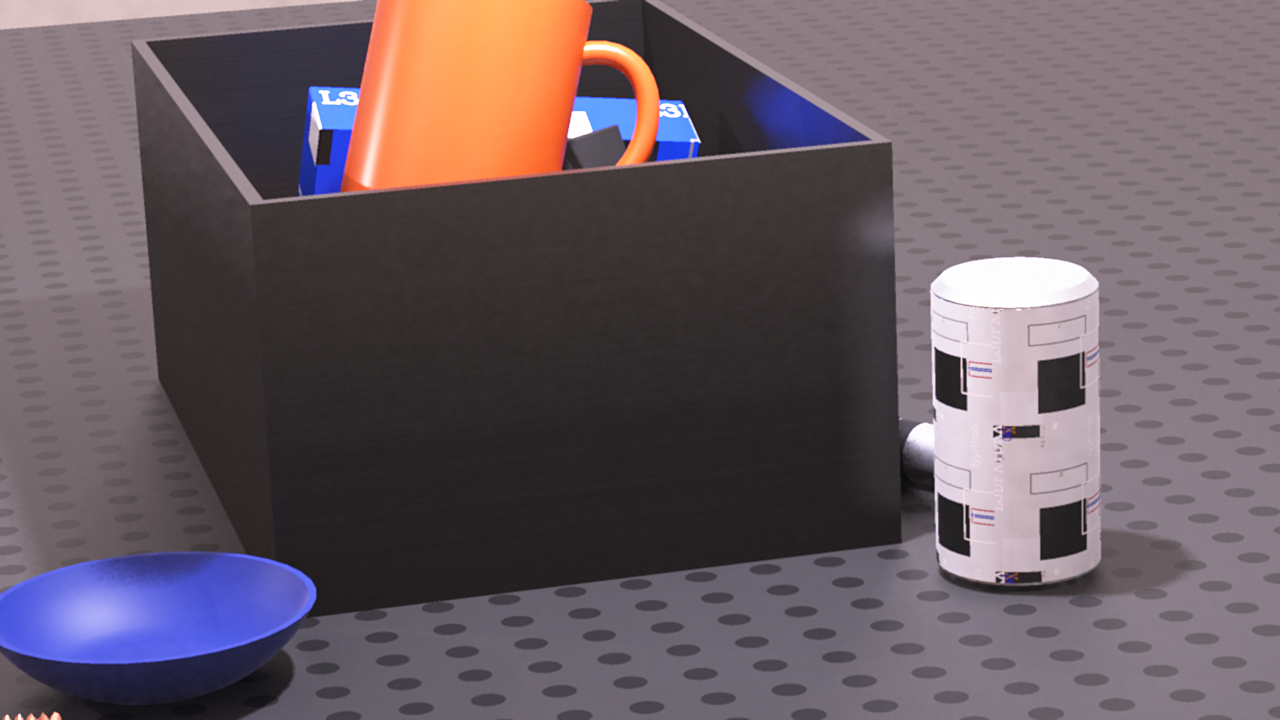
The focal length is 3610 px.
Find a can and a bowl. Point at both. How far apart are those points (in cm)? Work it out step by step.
Can: pixel (1016, 423), depth ≈ 140.6 cm
Bowl: pixel (152, 624), depth ≈ 141.4 cm
Offset in the image plane ≈ 34.7 cm
Depth offset = 141.4 − 140.6 = 0.8 cm
Distance = √(offset in the image plane² + depth offset²) = √(34.7² + 0.8²) = 34.7 cm
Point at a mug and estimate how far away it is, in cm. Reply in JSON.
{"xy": [480, 91], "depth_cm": 146.4}
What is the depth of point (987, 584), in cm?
142.9
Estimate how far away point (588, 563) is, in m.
1.46
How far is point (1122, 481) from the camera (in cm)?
156.1
